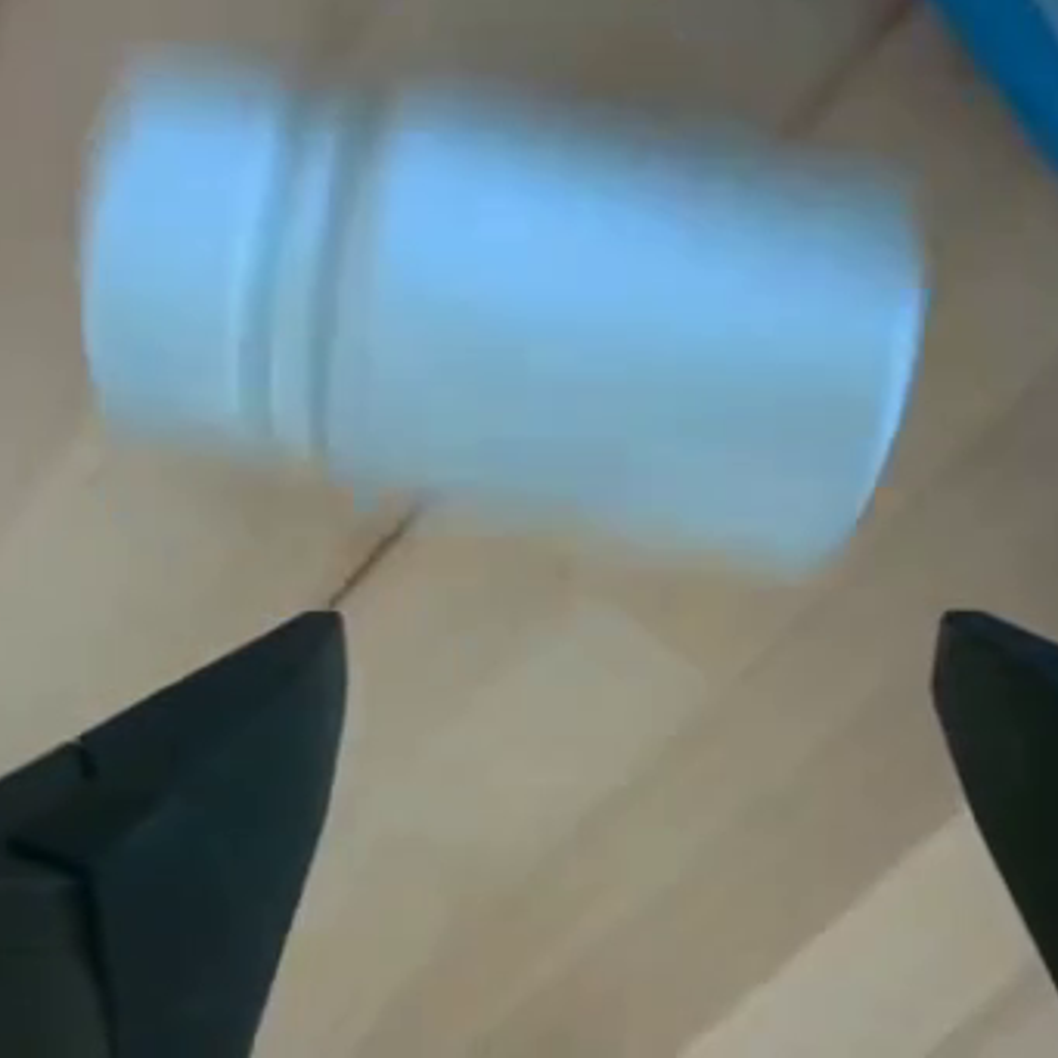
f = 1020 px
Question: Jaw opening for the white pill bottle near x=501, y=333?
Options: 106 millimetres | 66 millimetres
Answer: 66 millimetres

